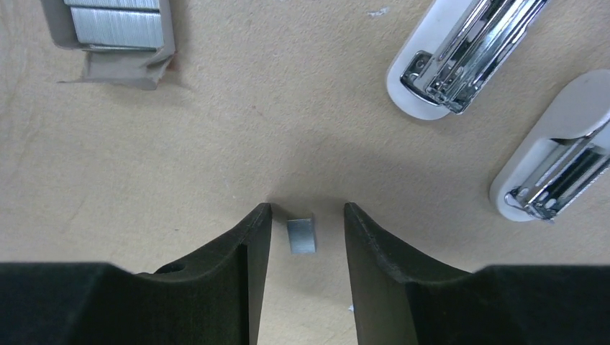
**Question:** Is the point at [239, 134] at less than 7.9 centimetres from the camera? Answer yes or no.
**Answer:** No.

**Question:** Is the point at [563, 198] at less than 27 centimetres from the camera? Answer yes or no.
**Answer:** Yes.

**Question:** Is the point at [123, 136] at less than 26 centimetres from the camera? Answer yes or no.
**Answer:** Yes.

**Question:** Is the point at [544, 300] at less than 2 centimetres from the camera? Answer yes or no.
**Answer:** No.

**Question:** Is the point at [381, 213] at less than 7.4 centimetres from the camera? Answer yes or no.
**Answer:** No.

**Question:** Is the point at [363, 26] at less than 20 centimetres from the camera? Answer yes or no.
**Answer:** Yes.

**Question:** how far away is the point at [449, 40] from the camera in this shot
Reply in plain English.
**Answer:** Maybe 10.3 centimetres.

**Question:** Could you work out the distance between the point at [363, 26] and the point at [239, 134]? Reply in plain English.
**Answer:** 6.7 centimetres

